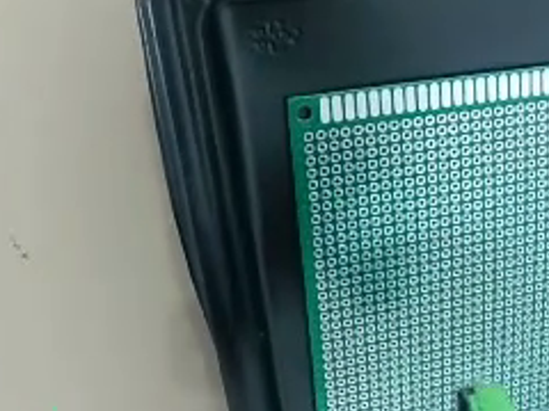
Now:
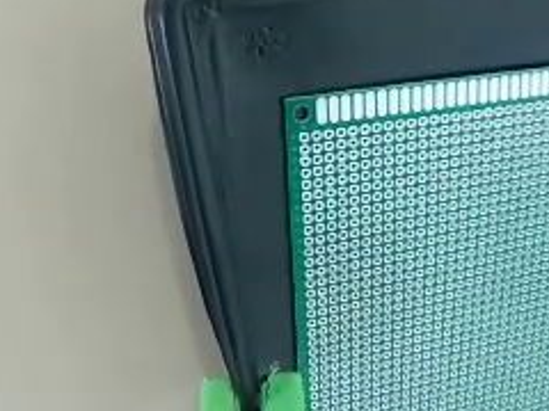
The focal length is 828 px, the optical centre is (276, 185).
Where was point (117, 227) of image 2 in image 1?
out of view
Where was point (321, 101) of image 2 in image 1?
moved
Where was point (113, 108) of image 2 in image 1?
out of view
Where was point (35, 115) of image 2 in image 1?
out of view
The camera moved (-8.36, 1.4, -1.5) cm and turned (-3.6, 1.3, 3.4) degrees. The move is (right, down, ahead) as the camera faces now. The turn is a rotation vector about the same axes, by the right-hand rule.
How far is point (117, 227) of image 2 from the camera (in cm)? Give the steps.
Match in image 1: out of view, so can't triangulate
Depth ~ 16.2 cm
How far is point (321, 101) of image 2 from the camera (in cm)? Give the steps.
Match in image 1: it moved, so can't triangulate
Depth ~ 14.6 cm
